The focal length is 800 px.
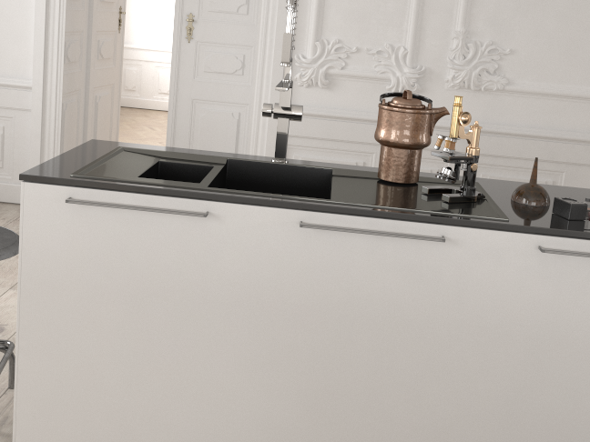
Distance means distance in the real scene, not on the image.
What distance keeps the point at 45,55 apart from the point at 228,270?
332 cm

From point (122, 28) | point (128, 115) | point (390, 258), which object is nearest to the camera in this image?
point (390, 258)

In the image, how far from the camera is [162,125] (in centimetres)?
908

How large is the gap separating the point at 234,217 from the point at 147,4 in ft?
27.8

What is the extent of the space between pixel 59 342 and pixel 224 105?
11.5ft

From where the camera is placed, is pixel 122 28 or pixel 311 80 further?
pixel 122 28

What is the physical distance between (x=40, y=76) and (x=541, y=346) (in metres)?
3.79

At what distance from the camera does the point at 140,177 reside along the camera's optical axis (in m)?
2.24

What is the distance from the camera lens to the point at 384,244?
2099mm

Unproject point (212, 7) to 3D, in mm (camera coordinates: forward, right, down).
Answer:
(5373, -561, -1452)

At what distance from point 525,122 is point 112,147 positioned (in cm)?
307

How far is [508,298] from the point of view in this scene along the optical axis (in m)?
2.12

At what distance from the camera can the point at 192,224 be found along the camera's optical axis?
2116 mm

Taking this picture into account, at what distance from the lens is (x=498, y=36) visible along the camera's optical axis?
188 inches

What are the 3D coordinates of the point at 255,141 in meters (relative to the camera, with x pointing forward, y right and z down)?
(5.00, -0.25, -0.50)

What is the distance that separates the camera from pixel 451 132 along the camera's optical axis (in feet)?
7.45

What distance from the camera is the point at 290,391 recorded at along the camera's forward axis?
222cm

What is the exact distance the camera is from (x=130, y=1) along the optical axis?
9.95 metres

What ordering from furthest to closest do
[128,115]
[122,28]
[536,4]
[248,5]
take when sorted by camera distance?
[128,115]
[122,28]
[248,5]
[536,4]

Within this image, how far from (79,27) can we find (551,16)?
3029 mm

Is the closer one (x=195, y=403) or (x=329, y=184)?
(x=195, y=403)

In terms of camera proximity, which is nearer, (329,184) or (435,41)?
(329,184)

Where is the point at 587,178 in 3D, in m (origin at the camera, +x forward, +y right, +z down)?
(4.95, 1.79, -0.26)
